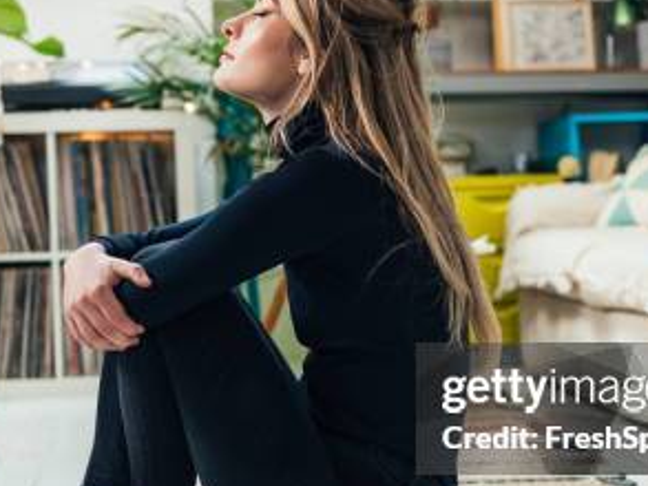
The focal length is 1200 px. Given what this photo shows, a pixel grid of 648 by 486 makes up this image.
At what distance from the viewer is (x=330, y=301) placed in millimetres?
1380

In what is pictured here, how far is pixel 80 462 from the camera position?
8.30 ft

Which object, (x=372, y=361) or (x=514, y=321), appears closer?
(x=372, y=361)

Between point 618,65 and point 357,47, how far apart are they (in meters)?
3.35

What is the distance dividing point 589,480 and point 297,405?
1068 mm

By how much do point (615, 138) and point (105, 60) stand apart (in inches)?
77.4

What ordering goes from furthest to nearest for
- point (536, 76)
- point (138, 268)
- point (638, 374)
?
point (536, 76)
point (638, 374)
point (138, 268)

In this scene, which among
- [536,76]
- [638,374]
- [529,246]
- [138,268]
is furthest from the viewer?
[536,76]

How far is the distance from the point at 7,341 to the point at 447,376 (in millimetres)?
2350

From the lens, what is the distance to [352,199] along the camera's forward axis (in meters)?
1.34

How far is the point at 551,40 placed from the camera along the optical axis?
4.27 meters

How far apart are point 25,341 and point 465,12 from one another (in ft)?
6.70

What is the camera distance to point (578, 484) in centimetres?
217

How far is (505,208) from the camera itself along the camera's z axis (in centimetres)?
387

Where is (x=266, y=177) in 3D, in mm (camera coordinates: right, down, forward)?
(-64, -72, 1323)

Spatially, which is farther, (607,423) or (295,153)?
(607,423)

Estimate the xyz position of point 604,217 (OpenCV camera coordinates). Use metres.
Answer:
(0.82, -0.07, 3.50)

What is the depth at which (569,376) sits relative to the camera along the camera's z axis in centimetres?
321

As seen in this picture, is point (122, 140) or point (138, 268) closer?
point (138, 268)

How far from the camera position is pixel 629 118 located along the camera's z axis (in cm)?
423

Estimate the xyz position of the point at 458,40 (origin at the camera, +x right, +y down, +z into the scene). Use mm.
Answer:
(503, -755, 4485)

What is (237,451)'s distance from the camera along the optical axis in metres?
1.28

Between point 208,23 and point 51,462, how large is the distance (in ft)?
6.42
